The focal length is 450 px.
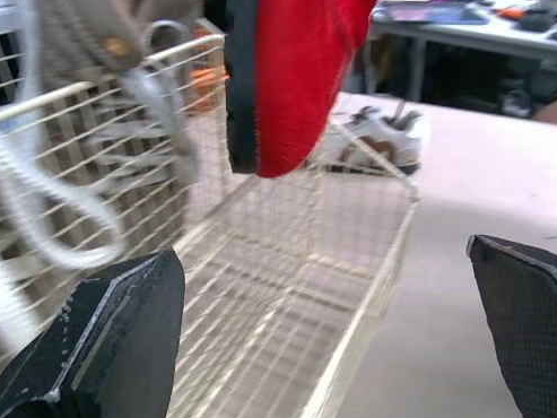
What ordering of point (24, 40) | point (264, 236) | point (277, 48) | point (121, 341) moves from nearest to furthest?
point (121, 341), point (277, 48), point (24, 40), point (264, 236)

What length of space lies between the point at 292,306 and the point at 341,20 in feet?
0.740

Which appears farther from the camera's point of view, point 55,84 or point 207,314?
point 207,314

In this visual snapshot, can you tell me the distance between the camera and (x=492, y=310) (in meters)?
0.092

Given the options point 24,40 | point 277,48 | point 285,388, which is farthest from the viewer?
point 285,388

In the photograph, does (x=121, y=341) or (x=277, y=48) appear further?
(x=277, y=48)

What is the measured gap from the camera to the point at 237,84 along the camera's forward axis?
0.131m

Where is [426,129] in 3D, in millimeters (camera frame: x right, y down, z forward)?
(159, -86, 478)

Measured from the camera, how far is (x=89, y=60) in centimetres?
19.5

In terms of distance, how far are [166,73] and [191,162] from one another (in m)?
0.046

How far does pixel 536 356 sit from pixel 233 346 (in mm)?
245

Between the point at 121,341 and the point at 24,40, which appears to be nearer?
the point at 121,341

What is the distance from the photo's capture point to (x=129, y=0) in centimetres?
22.5

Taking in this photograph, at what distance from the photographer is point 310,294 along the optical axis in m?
0.339

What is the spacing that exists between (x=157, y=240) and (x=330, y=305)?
0.449 ft

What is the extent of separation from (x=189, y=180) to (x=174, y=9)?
0.299ft

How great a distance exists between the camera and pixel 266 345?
0.982 feet

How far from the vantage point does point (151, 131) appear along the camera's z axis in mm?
221

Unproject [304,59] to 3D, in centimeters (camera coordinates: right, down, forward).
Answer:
(0.8, -4.5, 13.4)

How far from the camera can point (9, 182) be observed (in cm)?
14.3

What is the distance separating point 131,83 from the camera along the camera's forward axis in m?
0.208

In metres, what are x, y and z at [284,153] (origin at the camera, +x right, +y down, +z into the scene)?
(0.002, -0.018, 0.145)

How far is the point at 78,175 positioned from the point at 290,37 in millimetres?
137
